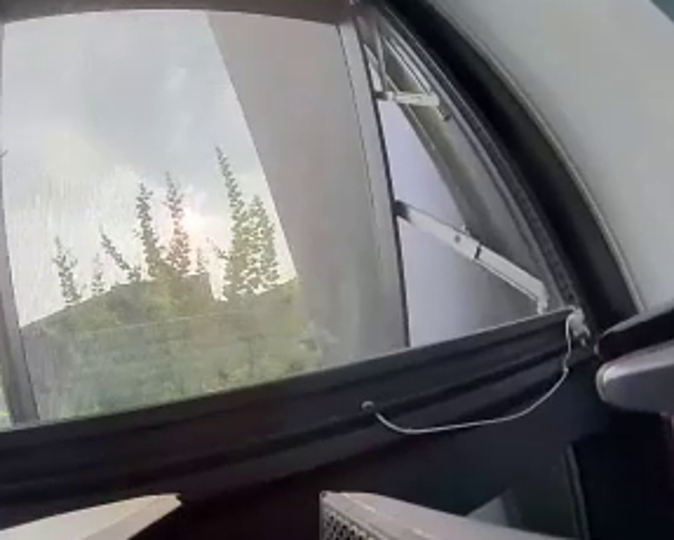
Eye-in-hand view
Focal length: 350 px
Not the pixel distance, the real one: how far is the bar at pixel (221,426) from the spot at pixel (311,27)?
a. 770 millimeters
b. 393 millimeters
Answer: a
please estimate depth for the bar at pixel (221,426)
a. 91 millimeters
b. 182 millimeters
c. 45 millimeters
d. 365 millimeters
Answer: b
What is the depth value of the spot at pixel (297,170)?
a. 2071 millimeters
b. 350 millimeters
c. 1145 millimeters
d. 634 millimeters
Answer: d
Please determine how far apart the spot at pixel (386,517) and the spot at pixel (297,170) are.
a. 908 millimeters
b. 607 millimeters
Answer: b
